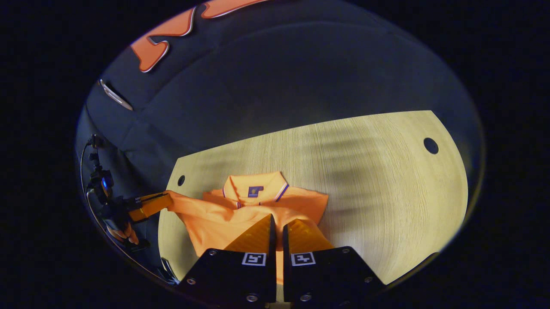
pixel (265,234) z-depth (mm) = 99
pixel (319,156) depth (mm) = 309
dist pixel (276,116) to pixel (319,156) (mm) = 163
